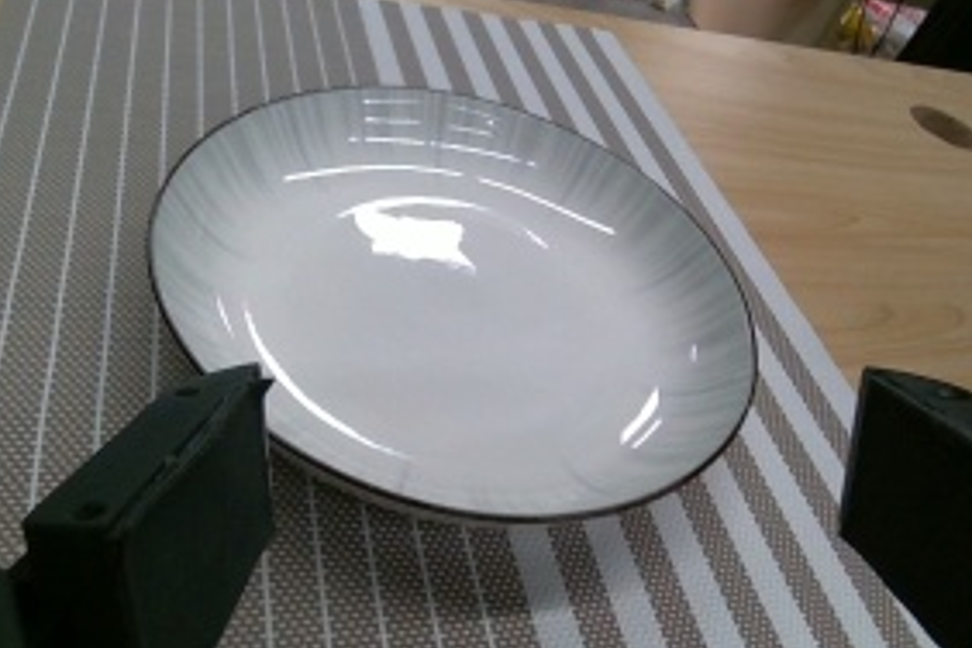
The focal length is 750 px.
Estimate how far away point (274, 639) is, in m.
0.166
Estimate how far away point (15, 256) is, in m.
0.216
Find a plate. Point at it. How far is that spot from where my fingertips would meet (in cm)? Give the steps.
Where the fingertips would meet: at (556, 415), depth ≈ 11.4 cm
Plate: at (415, 249), depth ≈ 25.6 cm
Forward = object depth − fingertip depth = 25.6 − 11.4 = 14.2 cm
Right of the fingertips ≈ -3.6 cm
Down from the fingertips ≈ -4.7 cm
Total distance = √(forward² + right² + down²) = √(14.2² + (-3.6)² + (-4.7)²) = 15.4 cm
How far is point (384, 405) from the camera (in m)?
0.212
